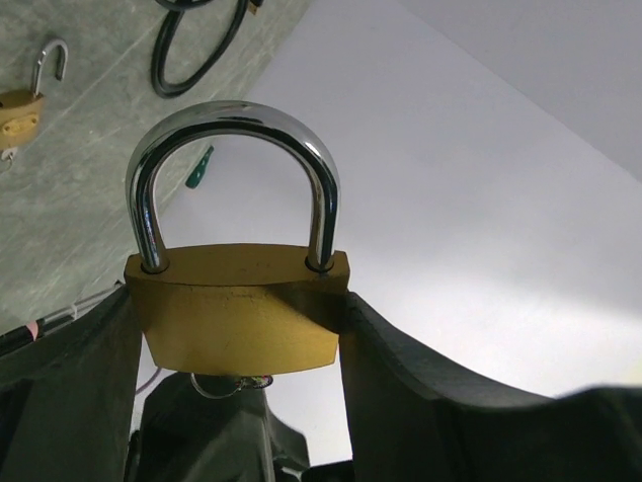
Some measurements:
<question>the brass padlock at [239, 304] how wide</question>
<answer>0.055 m</answer>
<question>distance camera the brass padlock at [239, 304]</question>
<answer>0.133 m</answer>
